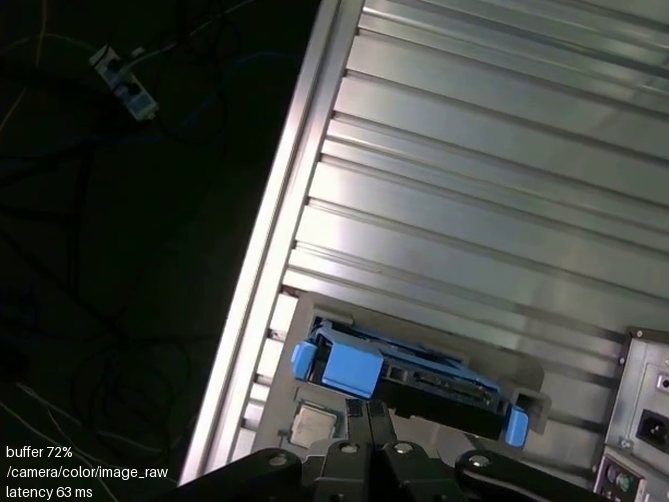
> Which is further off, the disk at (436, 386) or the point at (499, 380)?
the point at (499, 380)
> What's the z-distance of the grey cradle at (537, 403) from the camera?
0.329 m
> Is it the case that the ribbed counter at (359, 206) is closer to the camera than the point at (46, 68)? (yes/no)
yes
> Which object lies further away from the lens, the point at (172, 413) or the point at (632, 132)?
the point at (172, 413)
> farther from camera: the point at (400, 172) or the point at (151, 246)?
the point at (151, 246)
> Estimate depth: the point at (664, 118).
0.380 m
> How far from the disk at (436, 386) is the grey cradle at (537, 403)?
0.162 m
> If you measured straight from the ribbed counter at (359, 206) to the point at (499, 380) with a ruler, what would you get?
0.187 m
